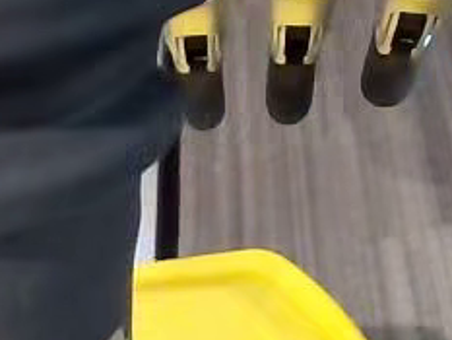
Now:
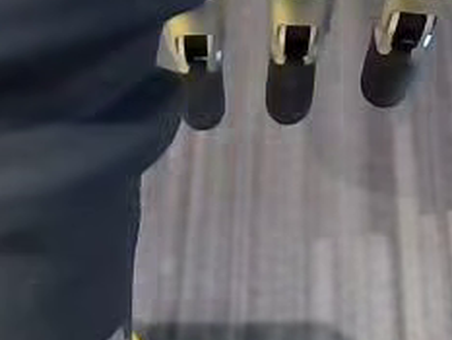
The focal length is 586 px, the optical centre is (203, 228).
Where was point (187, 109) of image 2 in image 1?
on the gripper
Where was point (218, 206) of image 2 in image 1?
[273, 213]
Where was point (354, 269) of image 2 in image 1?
[430, 259]
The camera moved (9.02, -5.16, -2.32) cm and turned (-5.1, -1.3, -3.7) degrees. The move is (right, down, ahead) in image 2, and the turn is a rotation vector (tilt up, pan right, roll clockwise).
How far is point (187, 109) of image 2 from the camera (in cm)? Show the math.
Match in image 1: it moves with the camera, so can't triangulate
Estimated depth ≈ 16.8 cm
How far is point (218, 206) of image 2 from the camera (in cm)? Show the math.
Match in image 1: (273, 213)
Lens distortion: small
With the camera's turn undone = (273, 213) rotated by (5.1, 1.3, 3.7) degrees = (290, 165)
Shift in x = 290 - 218 = 72 px
Pixels from centre = 290 - 203 = 87 px
Depth = (focal length × move right - pixels from centre × move ahead) / shift = (586 × 9.02 - 87 × (-2.32)) / 72 = (5285.72 - (-201.84)) / 72 = 5487.56 / 72 = 76.2 cm
